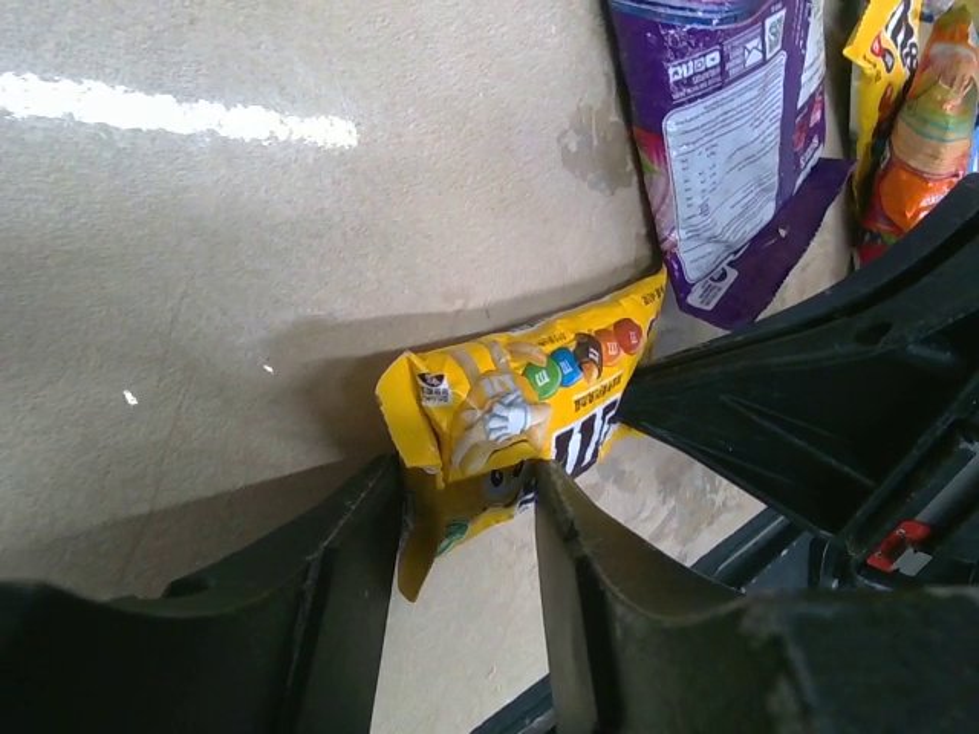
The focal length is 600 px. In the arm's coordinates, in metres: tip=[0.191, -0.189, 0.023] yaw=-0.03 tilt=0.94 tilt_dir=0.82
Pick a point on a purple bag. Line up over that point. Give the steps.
Purple bag: pixel (725, 75)
Spot straight below the gripper: (466, 470)
Error right in the image ~ 0.092 m
Error up in the image ~ 0.107 m
Image right, in the arm's axes = (cos(yaw), sin(yaw)) = (cos(-0.03), sin(-0.03)) = (1.000, -0.030)
Image up, in the arm's axes = (-sin(yaw), cos(yaw)) = (0.030, 1.000)
Move = error right * image right + error up * image up = 0.092 * (1.000, -0.030) + 0.107 * (0.030, 1.000) = (0.095, 0.104) m
New position = tip + move = (0.191, -0.189) + (0.095, 0.104) = (0.286, -0.085) m
Length of the move = sqrt(0.095**2 + 0.104**2) = 0.141 m
Lined up to begin with (within 0.02 m)? 0.141 >= 0.02, so no
